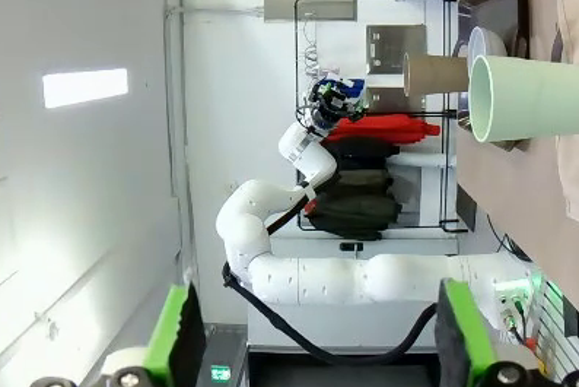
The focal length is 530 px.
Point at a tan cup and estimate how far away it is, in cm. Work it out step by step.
Pixel: (429, 75)
Endpoints: (436, 56), (436, 92)
Span in pixels = 92 - 56 = 36 px
Physical span ≈ 7.1 cm
Depth = focal length · physical span / span in pixels = 530 · 7.1 / 36 = 104.5 cm
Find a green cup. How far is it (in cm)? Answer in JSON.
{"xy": [524, 98], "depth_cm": 46.1}
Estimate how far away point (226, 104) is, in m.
4.662
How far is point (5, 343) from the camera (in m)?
2.045
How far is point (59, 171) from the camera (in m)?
2.623
